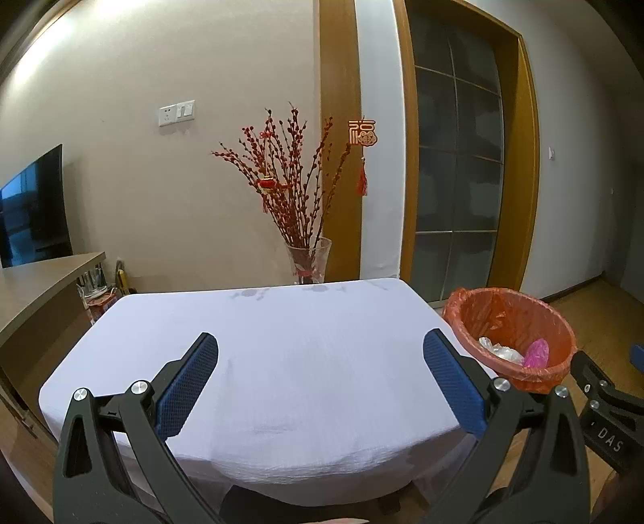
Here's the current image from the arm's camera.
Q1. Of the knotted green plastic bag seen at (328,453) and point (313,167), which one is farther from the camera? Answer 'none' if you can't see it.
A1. none

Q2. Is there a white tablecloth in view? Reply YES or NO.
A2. YES

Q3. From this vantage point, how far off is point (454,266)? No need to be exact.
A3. Approximately 154 centimetres.

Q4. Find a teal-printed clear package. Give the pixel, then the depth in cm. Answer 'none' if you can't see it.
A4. none

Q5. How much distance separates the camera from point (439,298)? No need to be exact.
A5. About 162 centimetres from the camera.

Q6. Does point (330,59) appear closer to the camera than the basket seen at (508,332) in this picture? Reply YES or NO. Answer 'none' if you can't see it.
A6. NO

